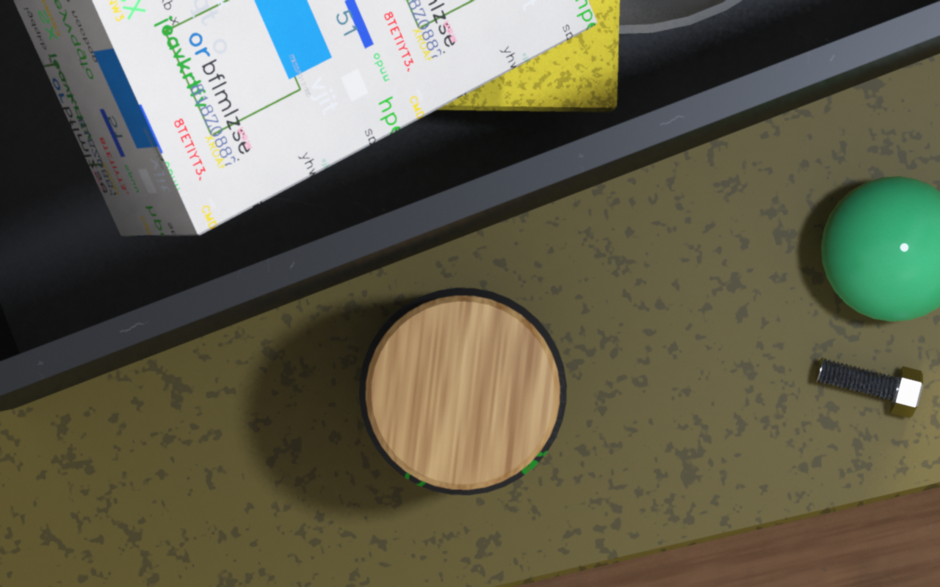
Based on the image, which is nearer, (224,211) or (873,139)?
(224,211)

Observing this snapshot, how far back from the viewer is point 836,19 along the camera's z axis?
1212mm

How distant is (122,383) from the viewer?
3.981ft

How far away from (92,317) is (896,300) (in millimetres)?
294

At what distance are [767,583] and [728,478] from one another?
0.926 meters

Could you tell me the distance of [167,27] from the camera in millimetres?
1000

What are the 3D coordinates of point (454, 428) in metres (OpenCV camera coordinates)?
(-0.005, 0.045, 1.103)

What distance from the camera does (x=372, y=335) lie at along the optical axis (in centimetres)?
121.4

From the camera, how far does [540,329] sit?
112.2 cm

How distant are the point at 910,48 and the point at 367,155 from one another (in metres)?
0.266

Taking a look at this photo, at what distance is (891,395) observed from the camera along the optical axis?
1.203 meters

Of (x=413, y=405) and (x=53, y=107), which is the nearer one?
(x=413, y=405)

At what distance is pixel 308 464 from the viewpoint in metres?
1.213

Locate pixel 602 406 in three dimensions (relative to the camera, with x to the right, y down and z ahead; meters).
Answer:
(0.049, 0.042, 1.214)

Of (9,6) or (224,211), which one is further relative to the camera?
(9,6)

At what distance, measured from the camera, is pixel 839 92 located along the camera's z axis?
1.212 metres

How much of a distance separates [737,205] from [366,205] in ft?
0.451
